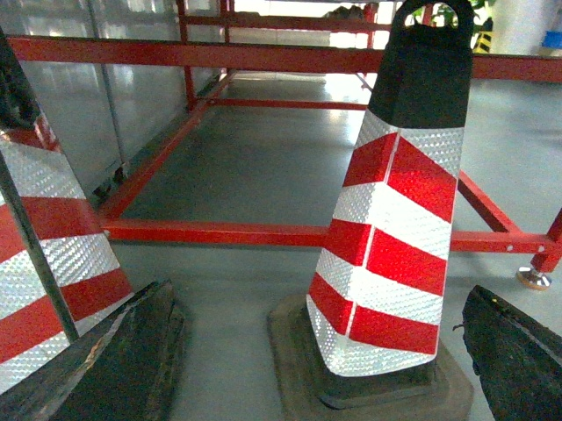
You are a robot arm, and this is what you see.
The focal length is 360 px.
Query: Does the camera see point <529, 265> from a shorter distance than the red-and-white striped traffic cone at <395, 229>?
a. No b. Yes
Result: a. No
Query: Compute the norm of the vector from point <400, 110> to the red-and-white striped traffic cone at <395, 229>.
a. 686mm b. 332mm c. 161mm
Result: c. 161mm
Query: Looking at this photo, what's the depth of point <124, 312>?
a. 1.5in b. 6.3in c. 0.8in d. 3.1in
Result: d. 3.1in
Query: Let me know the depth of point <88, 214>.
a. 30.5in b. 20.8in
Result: b. 20.8in
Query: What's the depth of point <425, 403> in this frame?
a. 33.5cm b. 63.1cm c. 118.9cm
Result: b. 63.1cm
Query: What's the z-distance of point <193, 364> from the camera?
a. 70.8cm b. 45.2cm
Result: a. 70.8cm
